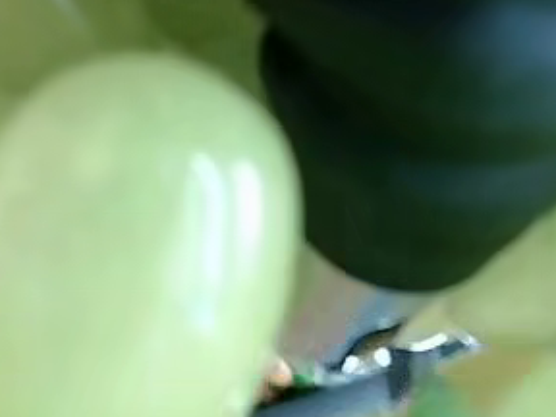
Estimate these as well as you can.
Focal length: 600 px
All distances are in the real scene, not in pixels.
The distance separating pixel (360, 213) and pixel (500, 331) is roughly 2.4 centimetres.
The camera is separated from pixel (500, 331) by 7.9 centimetres.
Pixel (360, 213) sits 7.1 centimetres from the camera.
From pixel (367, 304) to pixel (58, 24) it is 5.2 centimetres.
